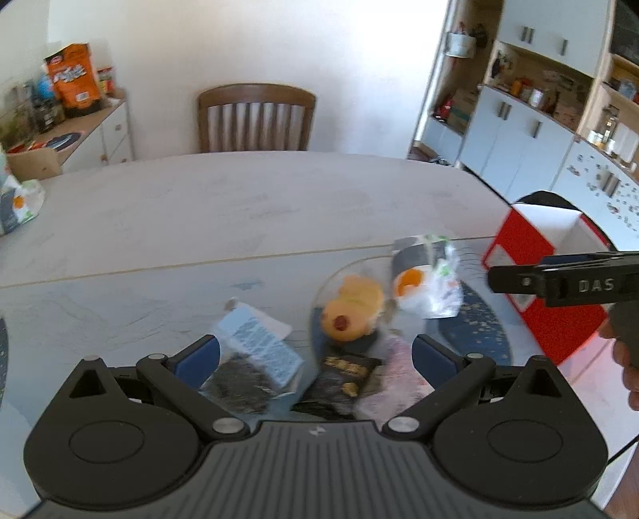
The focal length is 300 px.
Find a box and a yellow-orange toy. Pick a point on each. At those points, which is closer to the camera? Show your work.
Box: pixel (464, 102), depth ≈ 221.5 cm
Yellow-orange toy: pixel (349, 317), depth ≈ 25.3 cm
Comparison: 25.3 < 221.5
Answer: yellow-orange toy
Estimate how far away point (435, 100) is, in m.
2.596
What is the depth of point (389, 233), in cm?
42.7
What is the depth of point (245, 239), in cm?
37.2
